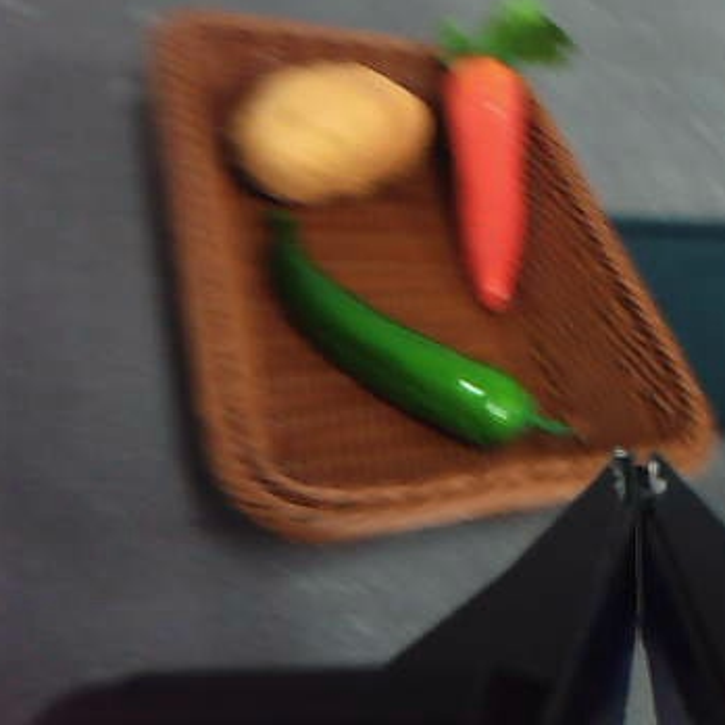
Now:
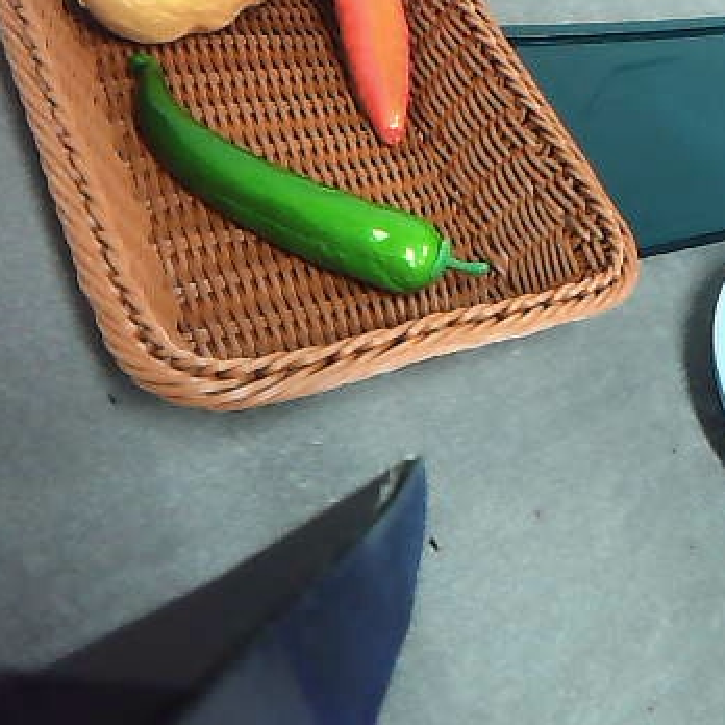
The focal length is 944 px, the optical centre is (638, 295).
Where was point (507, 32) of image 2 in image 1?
[611, 219]
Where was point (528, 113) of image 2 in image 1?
[622, 291]
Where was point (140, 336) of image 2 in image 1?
[242, 457]
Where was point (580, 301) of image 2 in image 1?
hidden
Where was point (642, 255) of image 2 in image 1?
[718, 430]
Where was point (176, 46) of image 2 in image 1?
[310, 206]
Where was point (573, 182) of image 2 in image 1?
[659, 357]
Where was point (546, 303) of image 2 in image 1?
hidden
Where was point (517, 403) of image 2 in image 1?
hidden
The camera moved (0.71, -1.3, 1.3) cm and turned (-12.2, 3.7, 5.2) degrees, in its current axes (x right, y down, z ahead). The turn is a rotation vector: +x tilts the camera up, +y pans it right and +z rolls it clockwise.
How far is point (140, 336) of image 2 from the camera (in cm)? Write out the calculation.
Same point in image 1: (242, 457)
Lens distortion: small
With the camera's turn undone = (242, 457) rotated by (12.2, -3.7, -5.2) degrees = (184, 295)
Shift in x = 184 - 140 = 44 px
Pixels from centre = 184 - 638 = -454 px
Depth = (focal length * move right - pixels from centre * move ahead) / shift = (944 * 0.71 - (-454) * 1.3) / 44 = (670.24 - (-590.2)) / 44 = 1260.44 / 44 = 28.6 cm
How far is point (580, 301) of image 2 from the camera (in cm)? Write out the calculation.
Same point in image 1: hidden, so can't triangulate
Depth by eye ~ 36.4 cm
